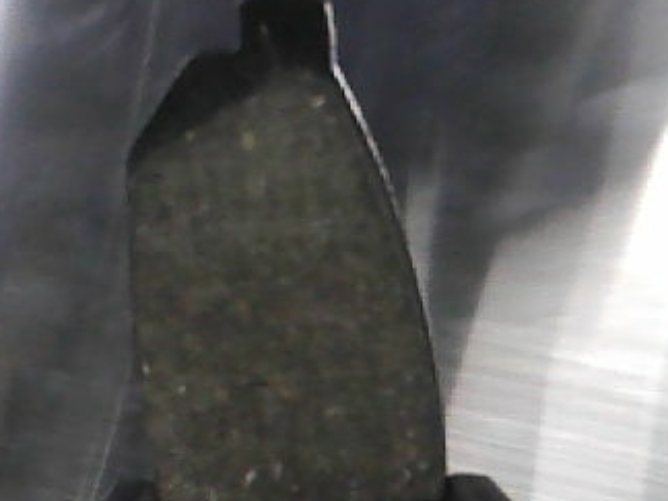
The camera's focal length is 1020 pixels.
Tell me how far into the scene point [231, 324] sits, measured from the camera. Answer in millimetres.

116 mm.

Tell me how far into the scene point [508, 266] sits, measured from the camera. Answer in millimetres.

190 mm.

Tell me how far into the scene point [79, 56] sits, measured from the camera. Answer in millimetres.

183 mm.

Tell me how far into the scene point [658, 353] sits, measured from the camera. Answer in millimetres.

192 mm.

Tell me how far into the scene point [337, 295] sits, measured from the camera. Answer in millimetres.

117 mm.

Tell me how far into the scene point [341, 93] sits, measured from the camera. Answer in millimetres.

115 mm.

